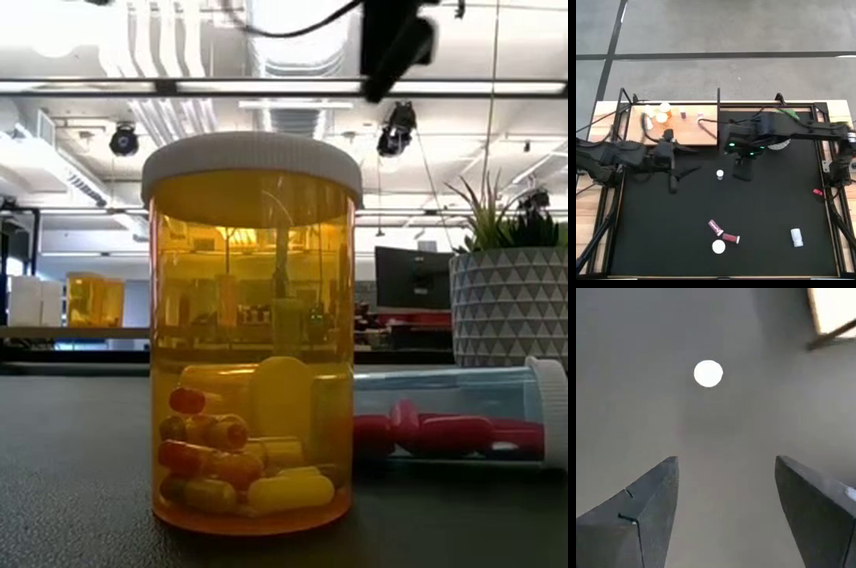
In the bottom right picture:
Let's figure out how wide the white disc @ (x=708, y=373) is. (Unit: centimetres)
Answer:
3.6 cm
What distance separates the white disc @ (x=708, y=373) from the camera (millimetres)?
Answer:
324 mm
